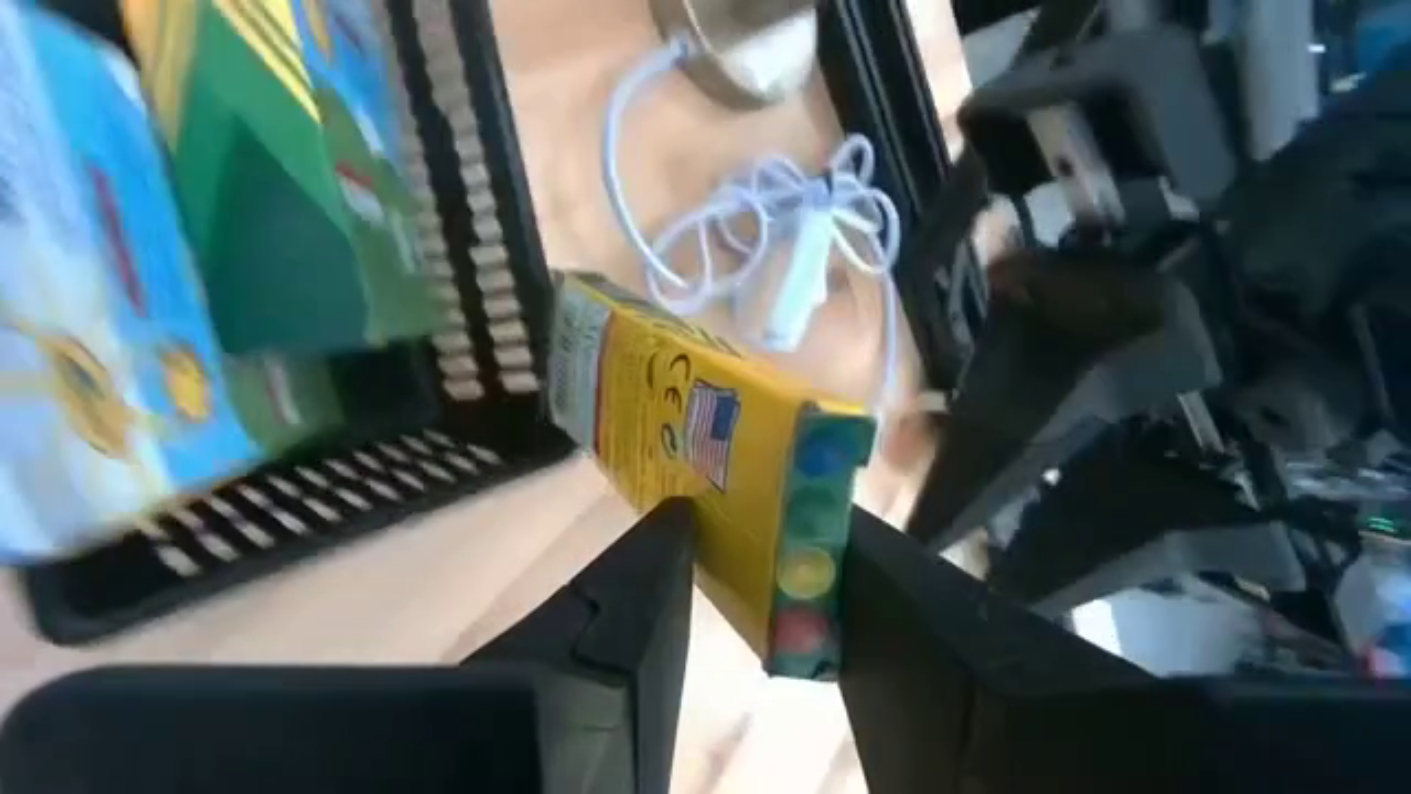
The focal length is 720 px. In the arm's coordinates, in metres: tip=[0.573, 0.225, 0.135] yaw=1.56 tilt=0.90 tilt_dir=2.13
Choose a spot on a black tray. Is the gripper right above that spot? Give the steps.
Black tray: pixel (453, 433)
Where the gripper would land: (478, 498)
Offset right in the picture ≈ 0.007 m, ignoring height (the point only appears left of the landing spot because of the viewpoint)
Offset up in the picture ≈ 0.016 m
Picture right, in the arm's axes = (cos(yaw), sin(yaw)) = (cos(1.56), sin(1.56)) = (0.011, 1.000)
Picture up, in the arm's axes = (-sin(yaw), cos(yaw)) = (-1.000, 0.011)
Move = offset right × picture right + offset up × picture up = 0.007 × (0.011, 1.000) + 0.016 × (-1.000, 0.011) = (-0.016, 0.007) m
Target = tip + move = (0.573, 0.225) + (-0.016, 0.007) = (0.557, 0.232) m
Distance to move = √((-0.016)² + 0.007²) = 0.017 m
Lined up (within 0.02 m)? 0.017 < 0.02, so yes
